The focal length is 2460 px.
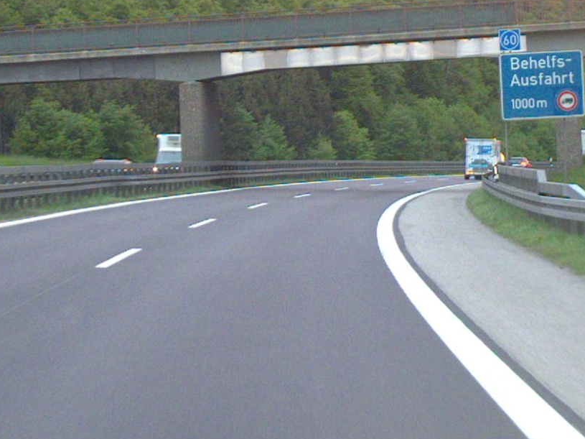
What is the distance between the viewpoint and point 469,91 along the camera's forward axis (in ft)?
242

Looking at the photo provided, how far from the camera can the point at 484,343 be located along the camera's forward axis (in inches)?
756

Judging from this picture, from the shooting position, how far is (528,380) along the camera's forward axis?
645 inches

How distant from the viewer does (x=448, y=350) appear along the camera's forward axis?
739 inches
